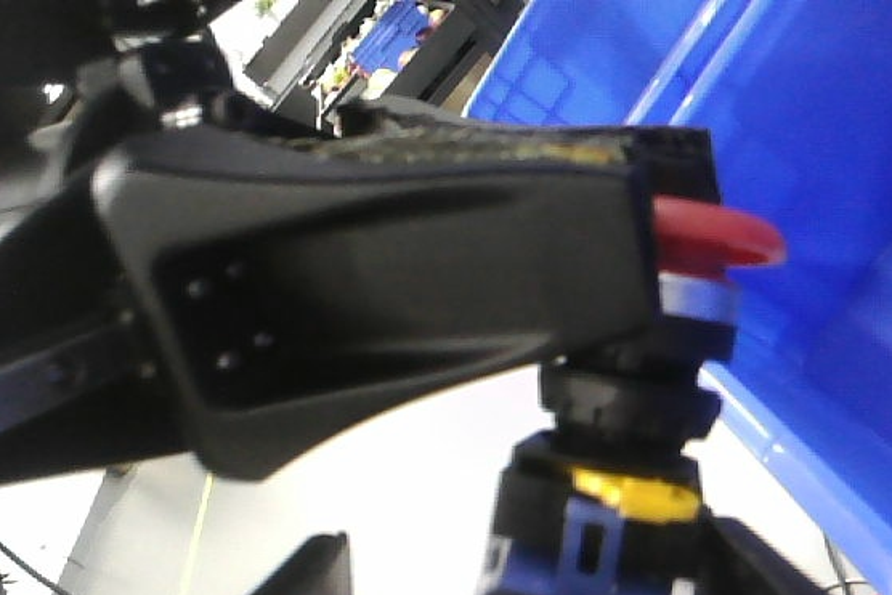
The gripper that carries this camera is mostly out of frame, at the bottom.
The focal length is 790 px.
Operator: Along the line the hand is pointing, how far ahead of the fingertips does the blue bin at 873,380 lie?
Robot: 318 mm
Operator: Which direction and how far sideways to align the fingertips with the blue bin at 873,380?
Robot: 200 mm right
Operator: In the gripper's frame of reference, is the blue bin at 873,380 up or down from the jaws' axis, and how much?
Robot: 93 mm down
